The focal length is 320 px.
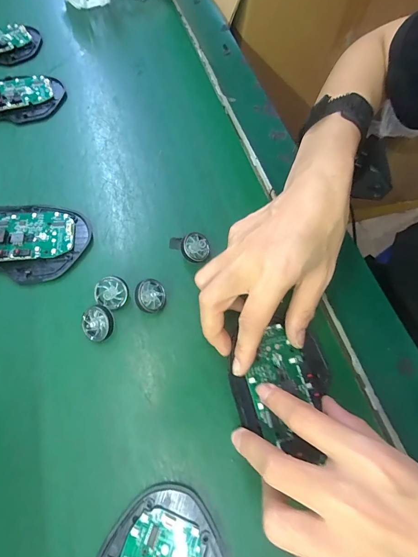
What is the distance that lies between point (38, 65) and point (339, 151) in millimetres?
381

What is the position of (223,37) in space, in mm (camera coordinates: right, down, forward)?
(20, -336, 409)

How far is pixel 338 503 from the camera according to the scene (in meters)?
0.167

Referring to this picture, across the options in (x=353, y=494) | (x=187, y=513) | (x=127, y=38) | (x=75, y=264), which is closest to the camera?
(x=353, y=494)

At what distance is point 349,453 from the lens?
0.576 ft

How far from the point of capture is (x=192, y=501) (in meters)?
0.217

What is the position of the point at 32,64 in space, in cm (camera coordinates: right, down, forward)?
(-22.4, -27.3, 36.3)

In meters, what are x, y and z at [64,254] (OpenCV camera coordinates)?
(-0.124, -0.022, 0.263)

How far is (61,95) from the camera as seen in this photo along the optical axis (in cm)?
34.5

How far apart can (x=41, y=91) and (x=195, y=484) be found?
411mm

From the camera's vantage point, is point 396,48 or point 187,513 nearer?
point 187,513

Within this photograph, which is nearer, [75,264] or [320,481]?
[320,481]

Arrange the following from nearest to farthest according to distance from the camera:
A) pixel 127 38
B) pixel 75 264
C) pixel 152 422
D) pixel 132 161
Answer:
pixel 152 422
pixel 75 264
pixel 132 161
pixel 127 38

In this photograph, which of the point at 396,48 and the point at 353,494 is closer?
the point at 353,494

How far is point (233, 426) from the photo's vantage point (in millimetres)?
237

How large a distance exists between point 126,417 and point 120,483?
0.125ft

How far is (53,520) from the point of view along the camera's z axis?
0.210 meters

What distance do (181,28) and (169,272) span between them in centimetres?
39.6

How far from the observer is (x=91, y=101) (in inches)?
13.76

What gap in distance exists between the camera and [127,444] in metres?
0.229

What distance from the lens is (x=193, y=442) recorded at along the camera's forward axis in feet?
0.763

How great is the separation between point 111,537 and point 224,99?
0.415 meters

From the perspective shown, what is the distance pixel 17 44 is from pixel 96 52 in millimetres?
99
